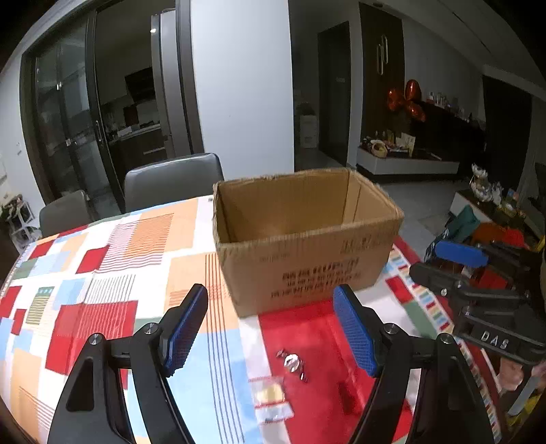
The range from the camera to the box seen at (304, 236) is 20.8 centimeters.
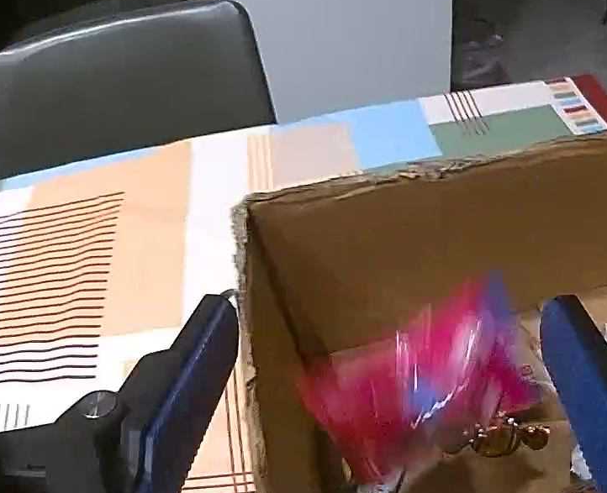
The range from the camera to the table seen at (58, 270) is 43.2 centimeters.
